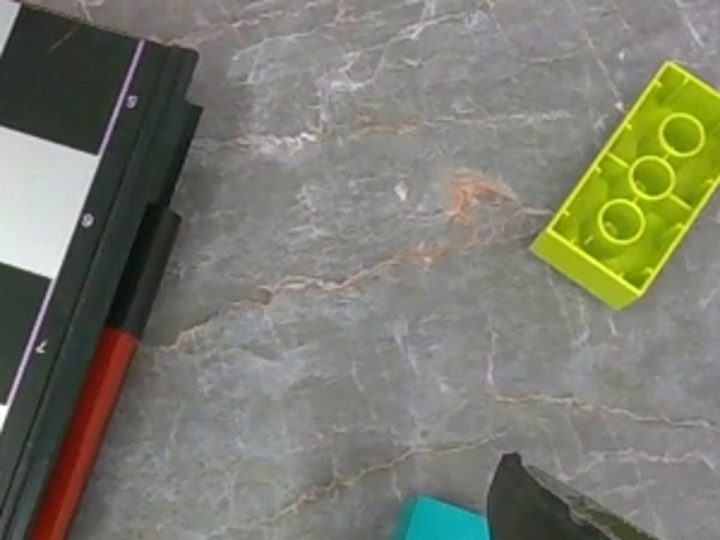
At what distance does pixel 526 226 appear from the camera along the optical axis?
1.059 ft

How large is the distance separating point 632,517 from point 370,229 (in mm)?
112

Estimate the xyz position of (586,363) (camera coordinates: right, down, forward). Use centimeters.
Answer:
(6.5, 2.8, 31.3)

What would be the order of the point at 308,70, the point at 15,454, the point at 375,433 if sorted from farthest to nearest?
1. the point at 308,70
2. the point at 375,433
3. the point at 15,454

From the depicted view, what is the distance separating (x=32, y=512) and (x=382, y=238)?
0.131 m

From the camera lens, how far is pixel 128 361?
0.938 ft

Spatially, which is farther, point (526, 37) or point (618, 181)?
point (526, 37)

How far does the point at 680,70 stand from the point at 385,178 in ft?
0.288

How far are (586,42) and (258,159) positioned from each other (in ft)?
0.358

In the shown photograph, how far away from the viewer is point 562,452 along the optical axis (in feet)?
1.003

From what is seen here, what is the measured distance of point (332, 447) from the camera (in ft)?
0.978

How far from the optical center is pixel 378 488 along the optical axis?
0.973 ft

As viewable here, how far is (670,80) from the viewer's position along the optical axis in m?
0.318

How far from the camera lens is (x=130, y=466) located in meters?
0.290

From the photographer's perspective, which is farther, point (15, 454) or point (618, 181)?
point (618, 181)

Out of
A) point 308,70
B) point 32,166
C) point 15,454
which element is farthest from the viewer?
point 308,70

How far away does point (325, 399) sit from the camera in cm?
30.2

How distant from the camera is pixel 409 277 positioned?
0.314m

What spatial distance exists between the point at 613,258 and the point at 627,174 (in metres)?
0.025

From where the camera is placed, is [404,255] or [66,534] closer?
[66,534]

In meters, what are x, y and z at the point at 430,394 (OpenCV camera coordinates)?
(0.020, 0.037, 0.306)

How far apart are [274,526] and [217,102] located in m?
0.130

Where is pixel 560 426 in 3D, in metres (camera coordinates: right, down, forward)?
(0.057, 0.046, 0.308)
